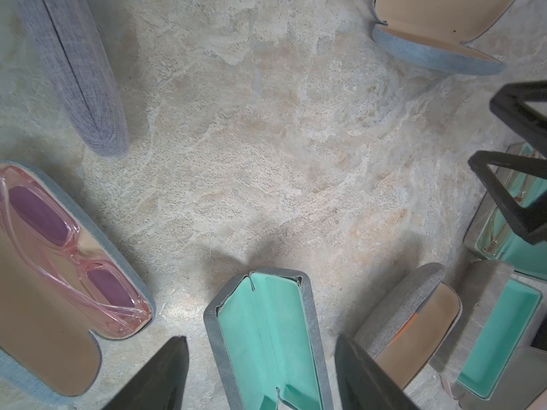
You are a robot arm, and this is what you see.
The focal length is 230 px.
Comparing how far the spot at pixel (367, 310) and the spot at pixel (345, 27) are from the camera, the nearer is the spot at pixel (345, 27).
In this photo, of the spot at pixel (422, 127) and the open teal case @ (271, 358), the one closer to the camera is the open teal case @ (271, 358).
The distance separating the spot at pixel (422, 127) and the open teal case @ (271, 358) is roughly 13 in.
The z-distance from the camera to the spot at pixel (220, 195) is 9 in.
The depth of the spot at pixel (314, 317) is 8 in.
